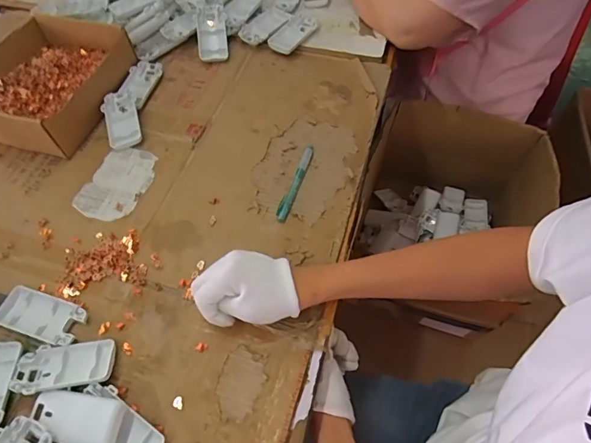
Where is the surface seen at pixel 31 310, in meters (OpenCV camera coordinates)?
(-0.284, 0.096, 0.459)

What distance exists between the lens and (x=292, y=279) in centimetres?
43.5

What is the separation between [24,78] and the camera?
0.639m

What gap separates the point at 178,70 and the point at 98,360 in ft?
1.476

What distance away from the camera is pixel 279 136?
60.3 cm

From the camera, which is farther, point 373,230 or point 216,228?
point 373,230

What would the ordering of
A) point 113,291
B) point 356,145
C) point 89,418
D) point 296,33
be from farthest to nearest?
point 296,33, point 356,145, point 113,291, point 89,418

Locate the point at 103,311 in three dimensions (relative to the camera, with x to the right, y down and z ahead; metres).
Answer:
(-0.211, 0.099, 0.469)

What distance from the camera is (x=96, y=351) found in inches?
17.17

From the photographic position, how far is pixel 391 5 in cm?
65.7

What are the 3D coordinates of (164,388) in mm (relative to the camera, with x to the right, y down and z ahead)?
(-132, 168, 428)

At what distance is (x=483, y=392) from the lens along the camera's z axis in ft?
1.629

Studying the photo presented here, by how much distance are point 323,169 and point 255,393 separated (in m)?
0.294

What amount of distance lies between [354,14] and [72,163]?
1.640 feet

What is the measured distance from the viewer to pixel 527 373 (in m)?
0.367

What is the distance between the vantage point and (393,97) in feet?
3.056

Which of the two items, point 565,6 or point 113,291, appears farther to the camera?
point 565,6

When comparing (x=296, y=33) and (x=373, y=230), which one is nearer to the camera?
(x=296, y=33)

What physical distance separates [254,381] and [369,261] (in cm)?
16.9

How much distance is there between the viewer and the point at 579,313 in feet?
1.085

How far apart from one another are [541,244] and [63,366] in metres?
0.472

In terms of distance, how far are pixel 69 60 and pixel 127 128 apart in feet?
0.602

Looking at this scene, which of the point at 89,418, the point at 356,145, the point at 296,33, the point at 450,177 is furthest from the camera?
the point at 450,177
